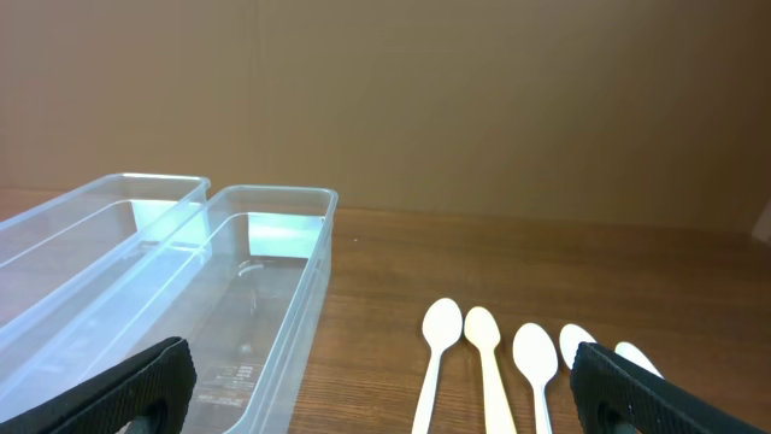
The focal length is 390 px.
Prompt: The gripper must shift which way to line up with the spoon seen at (442,321), left or right?
a: right
b: left
Response: a

Prompt: Tell me how far into the scene the spoon seen at (442,321) sits, measured from the camera.
a: 11 cm
b: 20 cm
c: 38 cm
Response: c

